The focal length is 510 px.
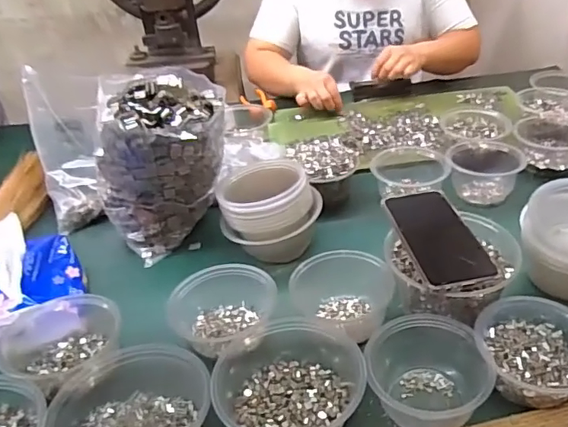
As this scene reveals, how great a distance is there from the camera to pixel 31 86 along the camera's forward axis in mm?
774

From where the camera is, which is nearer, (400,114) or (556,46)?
(400,114)

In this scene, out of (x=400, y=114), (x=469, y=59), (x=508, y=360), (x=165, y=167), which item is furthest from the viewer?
(x=469, y=59)

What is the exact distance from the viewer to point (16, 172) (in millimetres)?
829

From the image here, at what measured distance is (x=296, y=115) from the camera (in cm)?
102.5

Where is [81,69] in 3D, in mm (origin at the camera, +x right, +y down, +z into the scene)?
(-693, -498, 1861)

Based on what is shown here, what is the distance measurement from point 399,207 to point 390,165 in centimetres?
20.1

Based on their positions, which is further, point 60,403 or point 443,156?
point 443,156

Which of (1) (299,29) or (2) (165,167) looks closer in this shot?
(2) (165,167)

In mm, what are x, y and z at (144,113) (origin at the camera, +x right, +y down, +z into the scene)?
(-162, -118, 627)

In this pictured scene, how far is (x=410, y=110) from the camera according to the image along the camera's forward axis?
1001 millimetres

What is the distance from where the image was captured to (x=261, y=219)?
0.661 meters

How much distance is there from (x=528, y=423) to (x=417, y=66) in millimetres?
770

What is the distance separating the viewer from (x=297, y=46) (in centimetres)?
116.4

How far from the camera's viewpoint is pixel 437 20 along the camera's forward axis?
44.24 inches

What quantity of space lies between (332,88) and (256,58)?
0.231m

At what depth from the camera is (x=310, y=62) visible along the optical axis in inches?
46.60

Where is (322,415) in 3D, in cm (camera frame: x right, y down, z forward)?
(3.7, 18.5, 46.2)

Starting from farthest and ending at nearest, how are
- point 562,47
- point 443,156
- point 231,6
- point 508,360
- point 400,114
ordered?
point 231,6
point 562,47
point 400,114
point 443,156
point 508,360

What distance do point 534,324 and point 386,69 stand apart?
646 millimetres

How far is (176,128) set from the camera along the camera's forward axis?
635 mm

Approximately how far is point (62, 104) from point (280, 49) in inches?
20.46

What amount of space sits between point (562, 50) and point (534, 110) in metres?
0.532
